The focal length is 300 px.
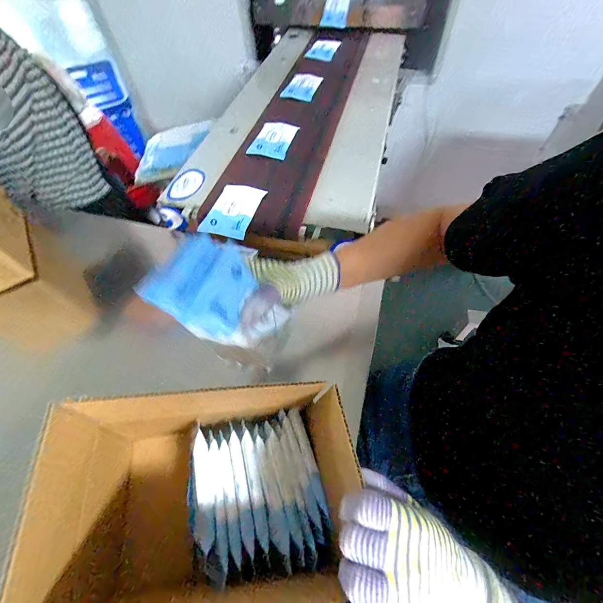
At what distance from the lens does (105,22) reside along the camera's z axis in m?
1.595

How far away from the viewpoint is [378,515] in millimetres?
214

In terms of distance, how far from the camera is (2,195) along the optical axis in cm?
68.9

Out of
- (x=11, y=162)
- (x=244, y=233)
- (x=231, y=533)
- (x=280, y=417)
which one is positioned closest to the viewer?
(x=231, y=533)

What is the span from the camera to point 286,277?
1.128 ft

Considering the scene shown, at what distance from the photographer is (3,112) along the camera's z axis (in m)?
0.696

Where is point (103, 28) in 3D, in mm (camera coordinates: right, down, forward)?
(-1132, -1562, 1711)

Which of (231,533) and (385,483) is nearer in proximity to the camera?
(385,483)

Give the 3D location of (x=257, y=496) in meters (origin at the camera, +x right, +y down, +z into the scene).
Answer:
(-0.046, 0.202, 0.310)

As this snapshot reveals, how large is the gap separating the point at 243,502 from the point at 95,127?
8.198ft

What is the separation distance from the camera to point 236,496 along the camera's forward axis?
12.16 inches

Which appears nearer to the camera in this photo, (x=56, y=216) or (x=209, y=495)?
(x=209, y=495)

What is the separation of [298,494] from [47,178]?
985mm

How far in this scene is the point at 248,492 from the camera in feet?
1.023

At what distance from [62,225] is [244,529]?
3.081 ft

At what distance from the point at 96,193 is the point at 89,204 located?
38 mm

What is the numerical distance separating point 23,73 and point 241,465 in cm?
102.4

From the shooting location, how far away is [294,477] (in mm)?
323

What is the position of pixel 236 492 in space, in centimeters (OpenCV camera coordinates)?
(-6.8, 19.8, 31.0)

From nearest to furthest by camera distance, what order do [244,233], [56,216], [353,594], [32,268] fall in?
[353,594] → [244,233] → [32,268] → [56,216]

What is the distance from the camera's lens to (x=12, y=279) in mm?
598

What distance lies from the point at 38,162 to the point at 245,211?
647 mm

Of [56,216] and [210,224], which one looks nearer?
[210,224]
